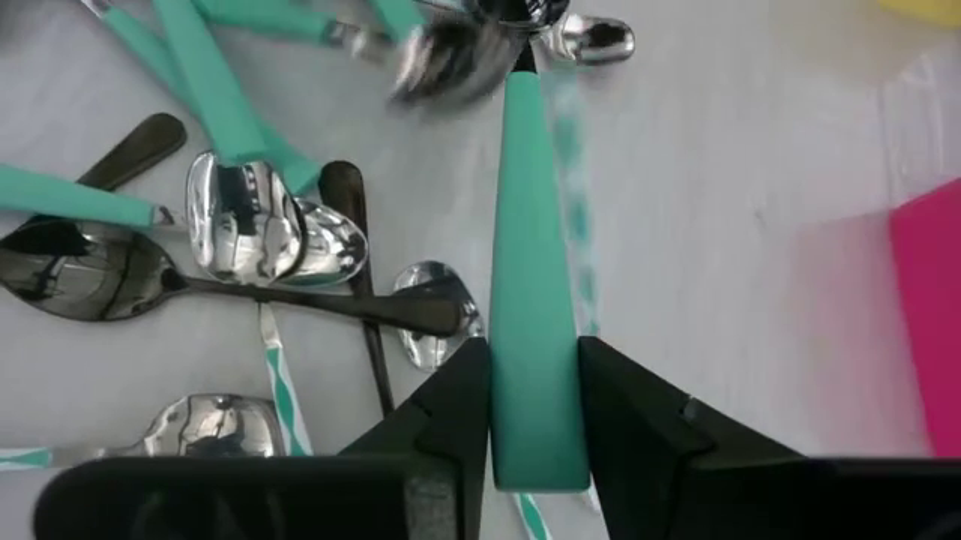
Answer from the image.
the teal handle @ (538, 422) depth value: 9 cm
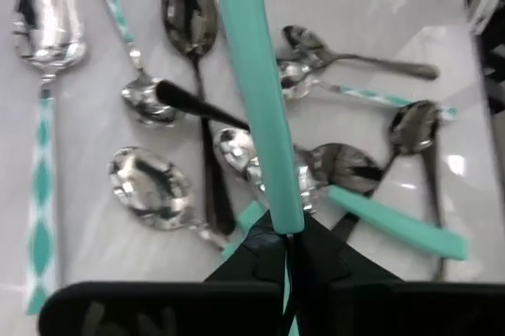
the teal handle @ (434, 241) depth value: 21 cm
